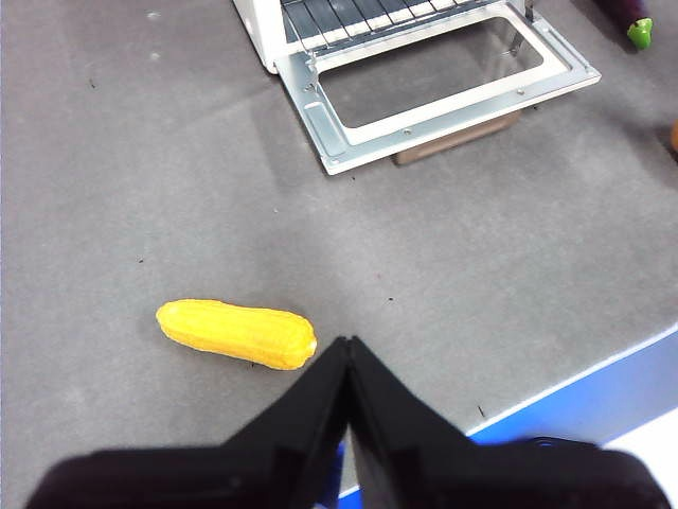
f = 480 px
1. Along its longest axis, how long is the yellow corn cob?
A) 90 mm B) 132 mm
B
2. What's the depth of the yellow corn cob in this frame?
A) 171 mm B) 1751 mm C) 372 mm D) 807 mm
C
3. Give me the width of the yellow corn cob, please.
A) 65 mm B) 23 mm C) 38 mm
C
